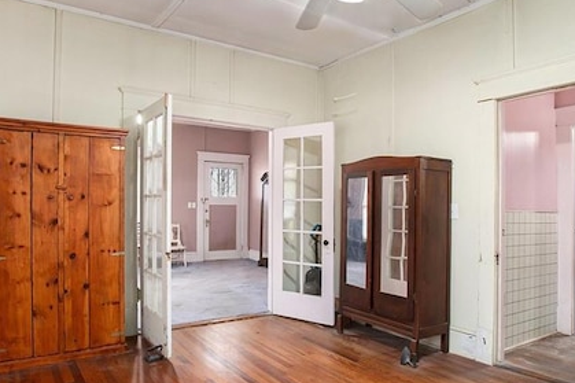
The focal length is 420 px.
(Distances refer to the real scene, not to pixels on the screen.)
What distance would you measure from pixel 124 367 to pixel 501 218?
10.5 feet

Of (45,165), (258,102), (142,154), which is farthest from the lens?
(258,102)

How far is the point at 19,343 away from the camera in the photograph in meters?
3.05

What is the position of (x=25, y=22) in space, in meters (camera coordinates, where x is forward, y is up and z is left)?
(3.50, 1.39, 2.17)

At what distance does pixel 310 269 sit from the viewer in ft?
14.9

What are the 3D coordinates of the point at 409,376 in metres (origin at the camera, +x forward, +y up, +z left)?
(3.06, -1.38, -0.91)

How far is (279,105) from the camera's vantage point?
492 centimetres

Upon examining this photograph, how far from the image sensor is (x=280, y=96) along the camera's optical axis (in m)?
4.94

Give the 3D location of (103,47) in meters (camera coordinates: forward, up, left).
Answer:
(3.85, 1.31, 1.68)

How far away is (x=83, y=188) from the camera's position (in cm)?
334

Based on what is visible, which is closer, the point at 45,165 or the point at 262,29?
the point at 45,165

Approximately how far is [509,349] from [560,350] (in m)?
0.45

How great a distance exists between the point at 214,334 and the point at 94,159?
76.8 inches

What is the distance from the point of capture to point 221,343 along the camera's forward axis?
12.2ft

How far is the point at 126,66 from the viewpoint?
396 centimetres

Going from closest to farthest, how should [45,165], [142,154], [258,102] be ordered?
1. [45,165]
2. [142,154]
3. [258,102]

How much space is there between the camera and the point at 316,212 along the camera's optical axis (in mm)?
4608

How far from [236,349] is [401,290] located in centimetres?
151

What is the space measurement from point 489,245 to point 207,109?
296 centimetres

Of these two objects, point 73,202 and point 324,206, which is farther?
point 324,206

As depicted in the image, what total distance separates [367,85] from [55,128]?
3040 mm

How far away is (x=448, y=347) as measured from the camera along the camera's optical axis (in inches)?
141

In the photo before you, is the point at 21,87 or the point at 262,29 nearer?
the point at 21,87
